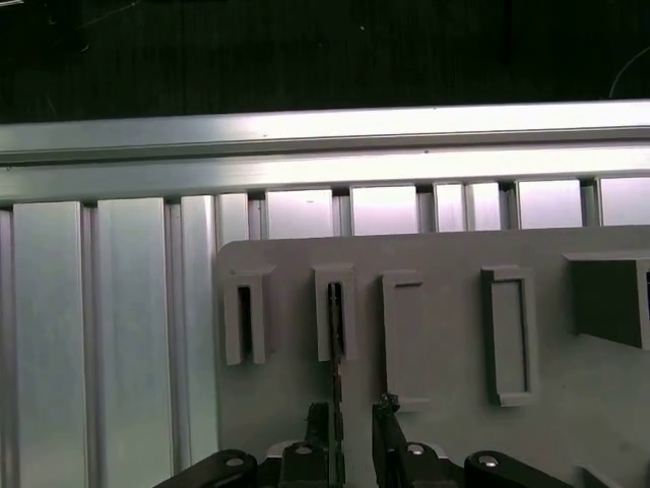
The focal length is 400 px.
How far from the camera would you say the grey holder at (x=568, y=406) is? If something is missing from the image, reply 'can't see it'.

about 0.182 metres

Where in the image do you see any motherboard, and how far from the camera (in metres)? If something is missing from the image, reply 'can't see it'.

can't see it

